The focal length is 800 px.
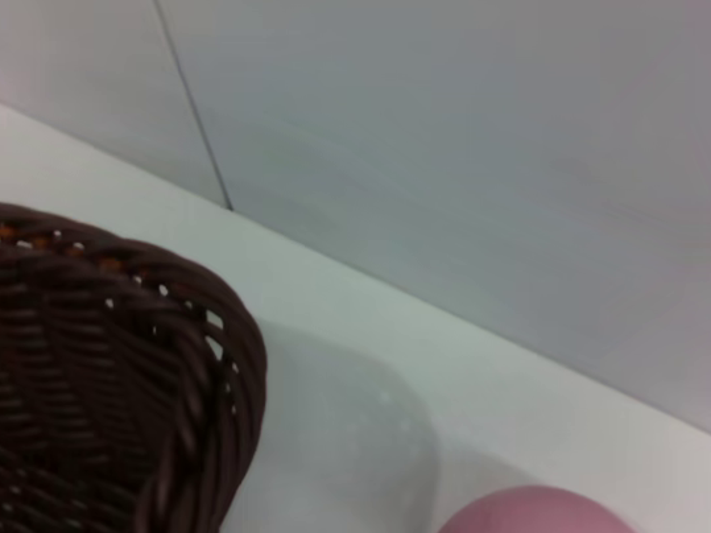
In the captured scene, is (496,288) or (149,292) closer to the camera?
(149,292)

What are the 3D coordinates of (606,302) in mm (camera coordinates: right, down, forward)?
(71, 10, 229)

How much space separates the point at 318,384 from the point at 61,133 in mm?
182

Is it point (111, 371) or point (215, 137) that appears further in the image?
point (215, 137)

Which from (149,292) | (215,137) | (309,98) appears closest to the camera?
(149,292)

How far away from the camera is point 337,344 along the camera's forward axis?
0.286m

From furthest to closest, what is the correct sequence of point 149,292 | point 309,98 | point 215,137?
point 215,137 → point 309,98 → point 149,292

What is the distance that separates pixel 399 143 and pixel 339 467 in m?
0.106

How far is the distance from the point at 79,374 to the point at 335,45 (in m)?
0.112

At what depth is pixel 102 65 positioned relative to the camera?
295 millimetres

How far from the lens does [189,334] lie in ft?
0.546

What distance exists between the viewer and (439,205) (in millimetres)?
238

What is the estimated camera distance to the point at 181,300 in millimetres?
177

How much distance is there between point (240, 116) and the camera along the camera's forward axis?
10.45 inches

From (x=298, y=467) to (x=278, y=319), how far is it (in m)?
0.058

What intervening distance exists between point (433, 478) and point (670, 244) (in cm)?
10.5

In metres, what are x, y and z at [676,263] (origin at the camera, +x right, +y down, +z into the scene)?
(0.080, -0.001, 0.200)

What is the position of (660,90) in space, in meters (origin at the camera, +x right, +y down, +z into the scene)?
(0.062, -0.036, 0.164)

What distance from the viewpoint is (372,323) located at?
289 mm

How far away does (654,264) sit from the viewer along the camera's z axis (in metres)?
0.204

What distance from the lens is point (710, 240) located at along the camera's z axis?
18.8cm

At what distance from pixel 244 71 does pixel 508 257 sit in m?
0.098
